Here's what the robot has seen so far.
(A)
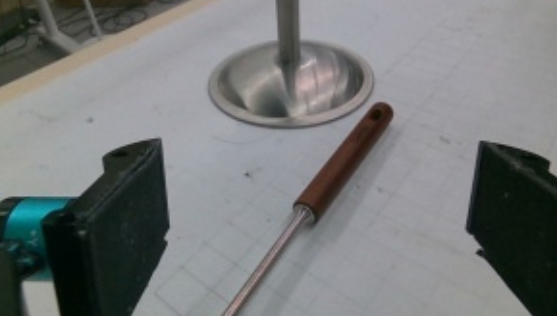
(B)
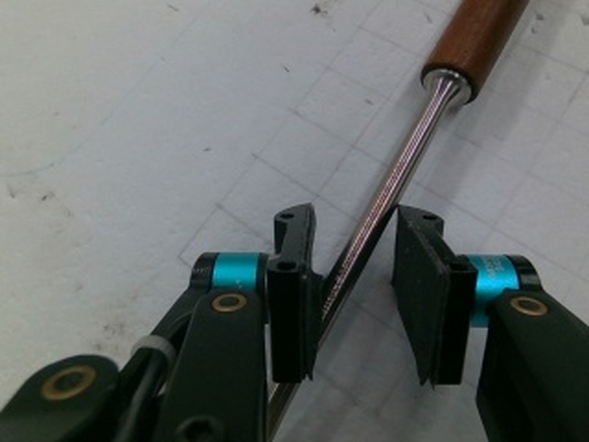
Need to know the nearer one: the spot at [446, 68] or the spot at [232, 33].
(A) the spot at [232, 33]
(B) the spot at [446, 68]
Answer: B
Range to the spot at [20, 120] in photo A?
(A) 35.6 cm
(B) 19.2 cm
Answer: A
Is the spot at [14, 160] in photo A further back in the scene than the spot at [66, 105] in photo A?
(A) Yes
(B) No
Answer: B
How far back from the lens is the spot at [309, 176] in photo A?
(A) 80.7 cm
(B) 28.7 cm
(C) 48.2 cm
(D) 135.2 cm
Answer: B
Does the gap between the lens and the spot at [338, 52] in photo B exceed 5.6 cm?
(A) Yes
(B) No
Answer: A
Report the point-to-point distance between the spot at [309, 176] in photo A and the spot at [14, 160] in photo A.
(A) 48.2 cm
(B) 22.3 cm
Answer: B
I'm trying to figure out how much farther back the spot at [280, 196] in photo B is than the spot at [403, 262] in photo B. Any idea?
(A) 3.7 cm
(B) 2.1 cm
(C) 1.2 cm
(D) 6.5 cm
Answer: A
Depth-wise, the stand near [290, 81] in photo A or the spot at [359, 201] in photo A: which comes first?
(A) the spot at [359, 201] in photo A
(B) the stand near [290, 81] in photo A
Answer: A
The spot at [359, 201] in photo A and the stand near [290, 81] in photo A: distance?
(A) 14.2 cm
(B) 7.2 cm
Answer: A
